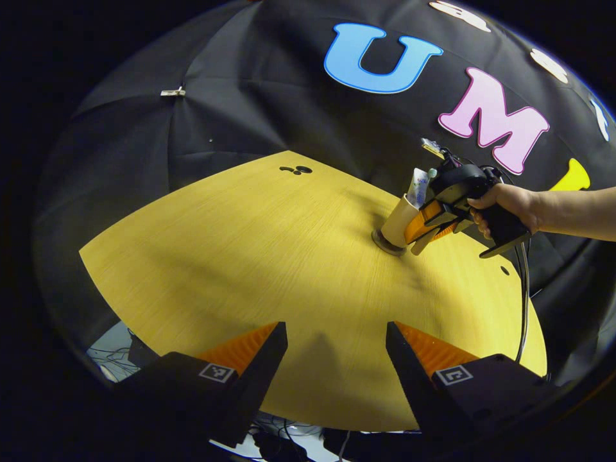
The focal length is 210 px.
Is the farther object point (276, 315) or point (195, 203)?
point (195, 203)

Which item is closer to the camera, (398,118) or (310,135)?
(398,118)

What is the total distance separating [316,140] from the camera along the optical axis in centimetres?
63.4

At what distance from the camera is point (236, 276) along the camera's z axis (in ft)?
0.813

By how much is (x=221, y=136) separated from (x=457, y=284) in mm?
847

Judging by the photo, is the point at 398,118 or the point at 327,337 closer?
the point at 327,337

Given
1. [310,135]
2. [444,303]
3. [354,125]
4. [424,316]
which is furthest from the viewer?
[310,135]

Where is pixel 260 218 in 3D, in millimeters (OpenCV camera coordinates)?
(-86, -25, 359)

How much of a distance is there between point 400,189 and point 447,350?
2.142ft

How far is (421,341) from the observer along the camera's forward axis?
0.104 m

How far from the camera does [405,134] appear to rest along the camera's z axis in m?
0.507

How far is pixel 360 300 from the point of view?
270 mm

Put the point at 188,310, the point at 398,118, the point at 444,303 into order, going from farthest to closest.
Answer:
1. the point at 398,118
2. the point at 444,303
3. the point at 188,310

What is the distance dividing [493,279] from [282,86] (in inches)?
38.76

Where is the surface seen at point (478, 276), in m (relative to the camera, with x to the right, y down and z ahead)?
(0.481, 0.148, 0.425)

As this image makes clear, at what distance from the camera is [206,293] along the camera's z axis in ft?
0.707

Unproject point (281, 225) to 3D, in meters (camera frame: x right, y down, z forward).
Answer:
(-0.047, -0.011, 0.361)

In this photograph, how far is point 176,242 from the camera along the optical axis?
258 millimetres

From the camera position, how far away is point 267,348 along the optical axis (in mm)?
110

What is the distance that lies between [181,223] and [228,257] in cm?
11.4

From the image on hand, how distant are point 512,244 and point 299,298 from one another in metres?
0.306

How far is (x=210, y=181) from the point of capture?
0.411m

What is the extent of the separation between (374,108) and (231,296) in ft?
2.073
